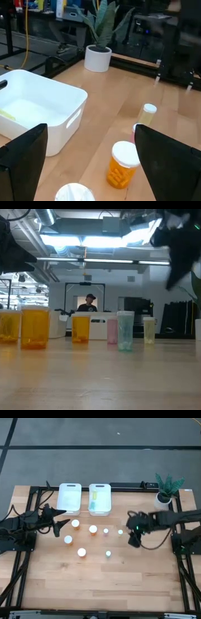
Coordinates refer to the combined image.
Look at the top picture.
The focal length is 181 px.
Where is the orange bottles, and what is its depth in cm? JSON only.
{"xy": [123, 164], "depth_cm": 25.0}
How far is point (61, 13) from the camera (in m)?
1.892
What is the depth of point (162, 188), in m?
0.078
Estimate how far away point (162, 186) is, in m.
0.078
